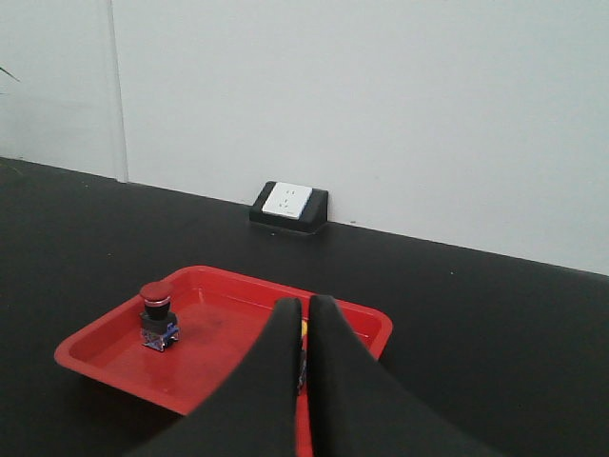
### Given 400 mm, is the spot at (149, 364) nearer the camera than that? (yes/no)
No

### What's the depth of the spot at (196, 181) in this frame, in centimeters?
Approximately 116 cm

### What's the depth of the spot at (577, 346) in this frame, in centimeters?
Approximately 63 cm

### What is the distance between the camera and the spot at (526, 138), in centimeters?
Approximately 82 cm

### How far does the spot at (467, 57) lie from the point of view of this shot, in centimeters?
Approximately 82 cm

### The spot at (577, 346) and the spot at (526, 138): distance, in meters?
Approximately 0.36 m

